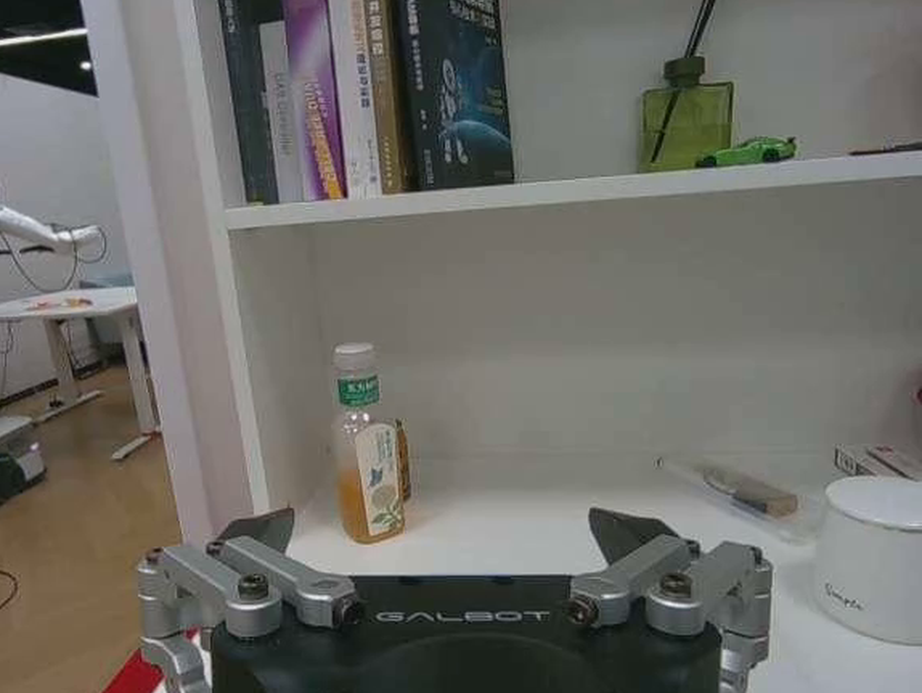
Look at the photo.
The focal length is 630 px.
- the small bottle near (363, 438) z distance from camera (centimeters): 60.8
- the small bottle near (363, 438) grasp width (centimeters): 6.2
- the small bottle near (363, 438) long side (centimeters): 20.0
